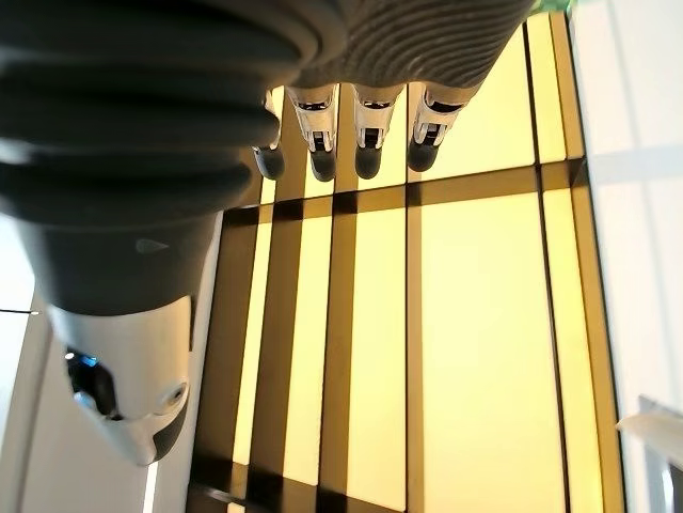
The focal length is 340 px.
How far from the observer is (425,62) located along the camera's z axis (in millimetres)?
81

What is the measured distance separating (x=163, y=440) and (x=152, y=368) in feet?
0.078

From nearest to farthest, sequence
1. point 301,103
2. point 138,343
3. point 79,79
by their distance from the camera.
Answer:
1. point 79,79
2. point 138,343
3. point 301,103

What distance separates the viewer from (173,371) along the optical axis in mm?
79

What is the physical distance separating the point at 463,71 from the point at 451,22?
15mm

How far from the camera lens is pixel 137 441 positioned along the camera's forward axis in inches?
3.19

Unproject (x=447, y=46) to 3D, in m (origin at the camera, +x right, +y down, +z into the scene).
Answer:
(0.028, -0.051, 0.076)

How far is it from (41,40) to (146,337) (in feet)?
0.173

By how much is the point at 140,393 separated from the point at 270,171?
13.3cm

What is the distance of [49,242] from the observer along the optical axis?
5.9 cm

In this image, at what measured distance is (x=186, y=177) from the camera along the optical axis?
62 mm

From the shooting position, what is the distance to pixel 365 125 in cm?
14.3

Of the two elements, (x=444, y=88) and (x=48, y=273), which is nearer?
(x=48, y=273)

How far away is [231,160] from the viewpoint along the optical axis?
6.7cm

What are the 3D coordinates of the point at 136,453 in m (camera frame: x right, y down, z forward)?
(-0.047, 0.045, 0.084)

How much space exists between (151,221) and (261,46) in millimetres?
36

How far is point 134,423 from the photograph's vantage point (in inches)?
3.06

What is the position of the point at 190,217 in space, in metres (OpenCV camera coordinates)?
(-0.026, -0.011, 0.066)

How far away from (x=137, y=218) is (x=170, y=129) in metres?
0.017

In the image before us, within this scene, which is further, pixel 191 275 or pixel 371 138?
pixel 371 138

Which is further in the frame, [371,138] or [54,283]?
[371,138]

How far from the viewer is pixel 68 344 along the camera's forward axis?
0.070 meters

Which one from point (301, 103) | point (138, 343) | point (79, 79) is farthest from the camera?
point (301, 103)
